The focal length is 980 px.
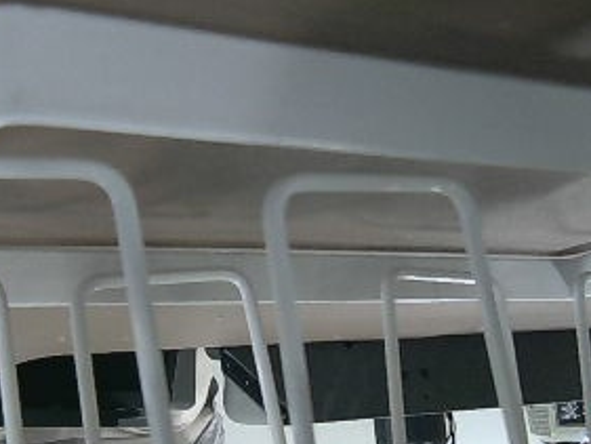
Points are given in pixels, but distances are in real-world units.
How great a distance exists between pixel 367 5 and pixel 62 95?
0.040 m

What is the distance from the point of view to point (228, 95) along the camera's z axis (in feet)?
0.423

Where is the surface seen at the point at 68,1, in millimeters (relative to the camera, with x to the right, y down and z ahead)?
(-27, -26, 119)

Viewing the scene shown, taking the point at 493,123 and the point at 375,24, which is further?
the point at 493,123

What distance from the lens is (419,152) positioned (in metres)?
0.145

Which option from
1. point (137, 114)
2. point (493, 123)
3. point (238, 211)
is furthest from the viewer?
point (238, 211)

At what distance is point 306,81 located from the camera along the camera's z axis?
0.447ft

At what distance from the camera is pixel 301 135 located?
134 mm

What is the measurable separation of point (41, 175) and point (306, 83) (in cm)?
4.0

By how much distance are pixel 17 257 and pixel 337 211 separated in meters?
0.079

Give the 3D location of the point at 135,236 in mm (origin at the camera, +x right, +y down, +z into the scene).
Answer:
(-24, 2, 147)

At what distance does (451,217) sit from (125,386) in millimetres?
340

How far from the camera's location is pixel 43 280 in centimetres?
24.3

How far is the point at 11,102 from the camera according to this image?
0.115m

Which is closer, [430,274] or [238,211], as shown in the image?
[238,211]

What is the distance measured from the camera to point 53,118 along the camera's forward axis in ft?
0.383

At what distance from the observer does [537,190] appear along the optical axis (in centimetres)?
23.6

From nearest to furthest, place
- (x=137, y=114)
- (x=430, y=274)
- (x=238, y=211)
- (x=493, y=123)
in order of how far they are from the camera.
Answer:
(x=137, y=114) → (x=493, y=123) → (x=238, y=211) → (x=430, y=274)

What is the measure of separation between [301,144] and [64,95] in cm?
3.3

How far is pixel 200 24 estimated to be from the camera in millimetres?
128

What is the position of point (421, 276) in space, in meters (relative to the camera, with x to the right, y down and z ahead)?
(0.038, 0.016, 0.290)

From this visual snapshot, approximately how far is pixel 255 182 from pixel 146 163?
0.030m
